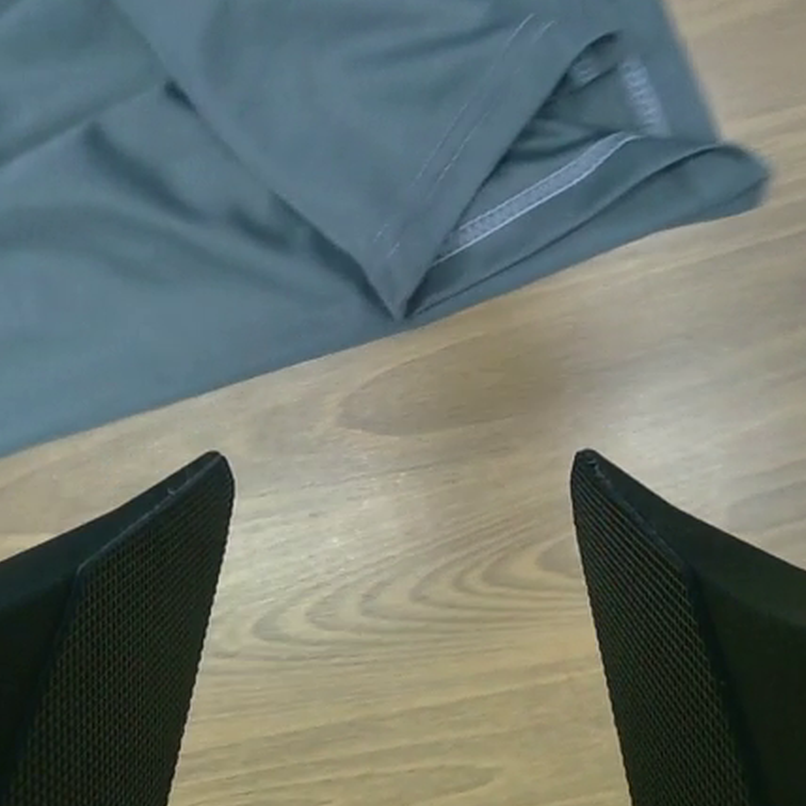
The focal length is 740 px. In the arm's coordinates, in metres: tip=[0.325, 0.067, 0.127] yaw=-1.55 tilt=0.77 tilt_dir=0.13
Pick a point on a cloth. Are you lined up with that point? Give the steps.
Cloth: pixel (147, 161)
Going straight down, the gripper lands at: (440, 396)
Gap right in the picture: about -0.097 m
Gap up in the picture: about 0.080 m
Picture right, in the arm's axes = (cos(yaw), sin(yaw)) = (cos(-1.55), sin(-1.55)) = (0.021, -1.000)
Picture up, in the arm's axes = (-sin(yaw), cos(yaw)) = (1.000, 0.021)
Move = gap right * picture right + gap up * picture up = -0.097 * (0.021, -1.000) + 0.080 * (1.000, 0.021) = (0.078, 0.099) m
Target = tip + move = (0.325, 0.067) + (0.078, 0.099) = (0.403, 0.166) m
Length of the move = sqrt(0.078^2 + 0.099^2) = 0.126 m
Lined up (within 0.02 m)? 0.126 >= 0.02, so no
